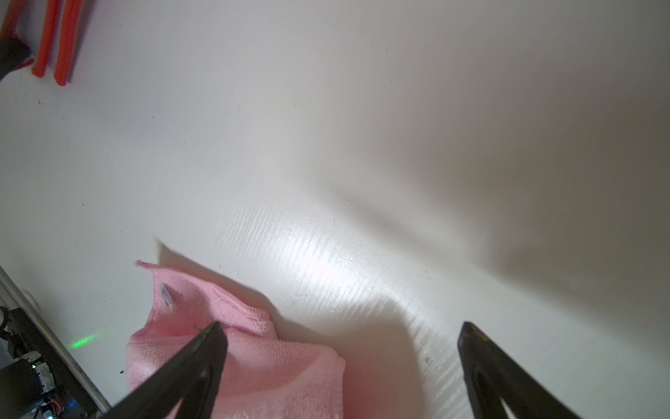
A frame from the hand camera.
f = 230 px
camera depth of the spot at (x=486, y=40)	10 centimeters
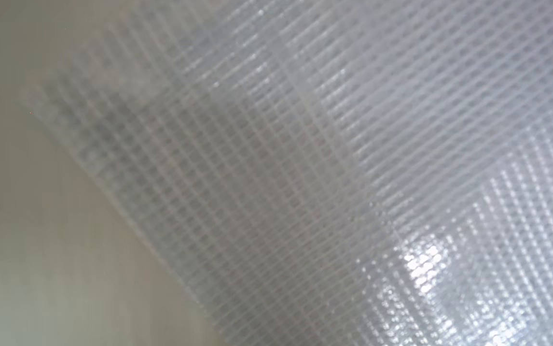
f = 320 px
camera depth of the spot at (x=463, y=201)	7 centimeters
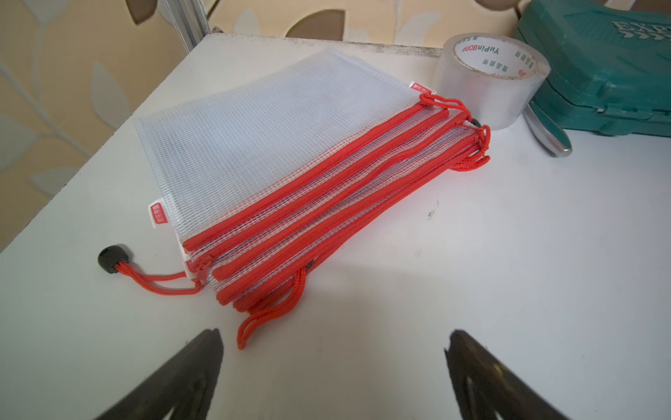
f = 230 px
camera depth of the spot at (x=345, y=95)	26 centimeters
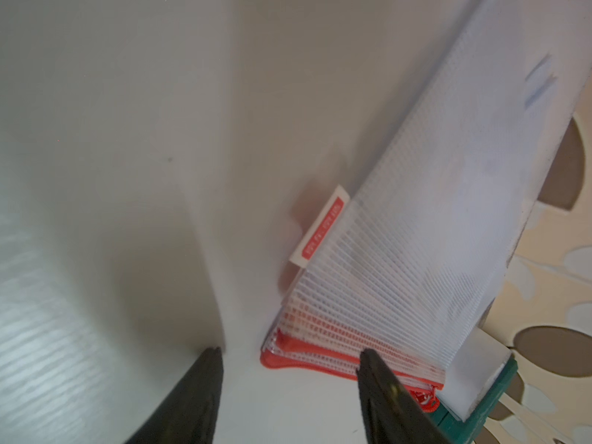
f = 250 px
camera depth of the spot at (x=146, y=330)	8 centimeters
